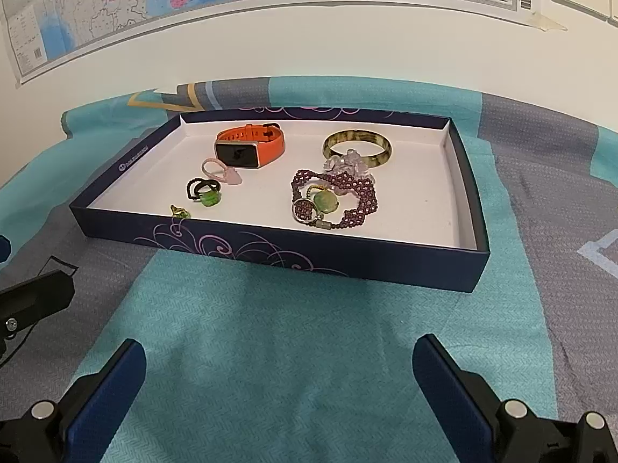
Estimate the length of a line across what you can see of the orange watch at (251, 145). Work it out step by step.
Actual span ≈ 6.2 cm
Opposite edges: (214, 147), (284, 144)
Span in the image = √((284 - 214)² + (147 - 144)²) = 70 px
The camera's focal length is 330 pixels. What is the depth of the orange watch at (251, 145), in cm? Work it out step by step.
Distance = focal length × actual span / span in the image = 330 × 6.2 / 70 = 29.2 cm
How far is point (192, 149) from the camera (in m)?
0.33
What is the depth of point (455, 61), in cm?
28.6
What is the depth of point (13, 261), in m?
0.24
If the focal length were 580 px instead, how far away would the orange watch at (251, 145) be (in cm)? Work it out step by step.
Distance = focal length × actual span / span in the image = 580 × 6.2 / 70 = 51.4 cm
